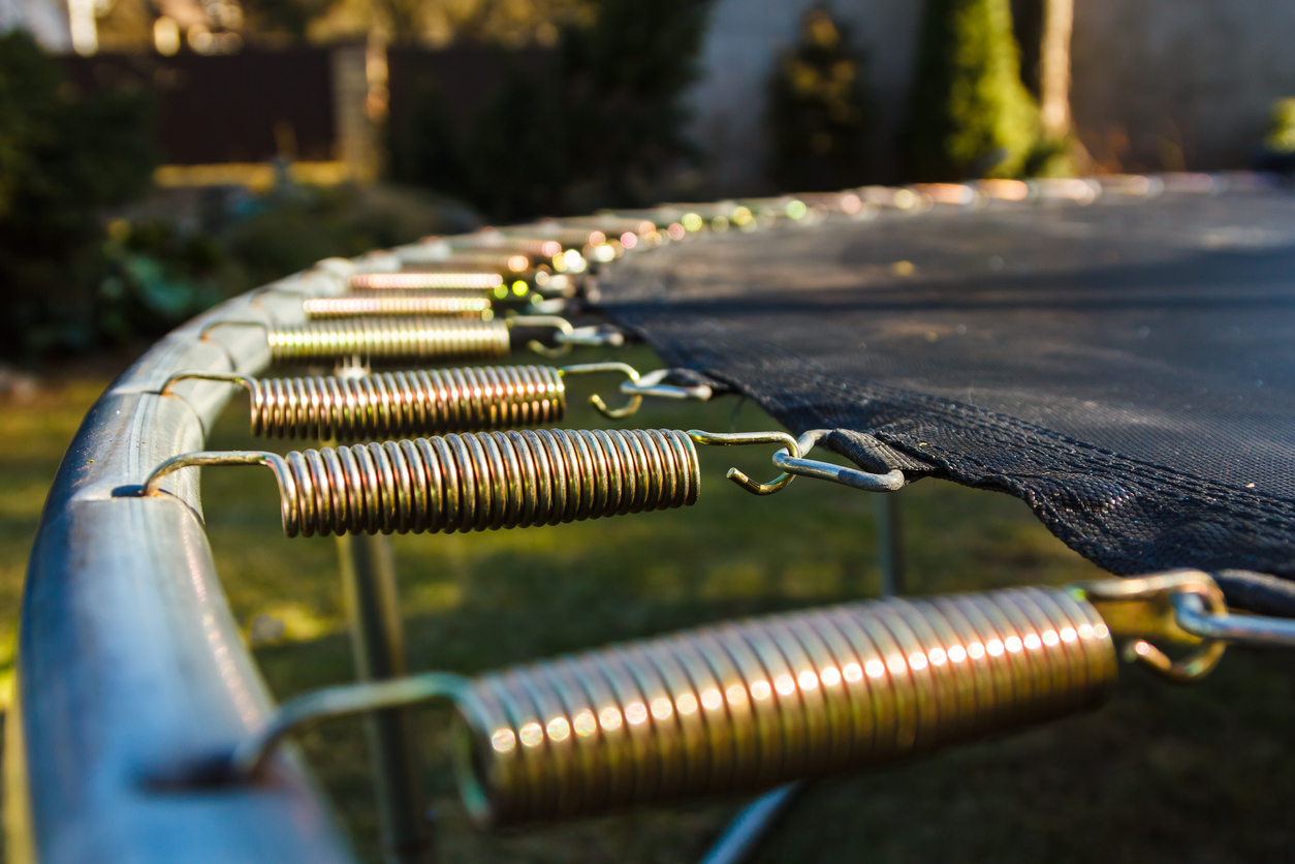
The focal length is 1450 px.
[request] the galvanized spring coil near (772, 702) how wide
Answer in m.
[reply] Approx. 0.023 m.
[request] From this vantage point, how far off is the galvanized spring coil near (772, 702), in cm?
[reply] Approx. 20.6 cm.
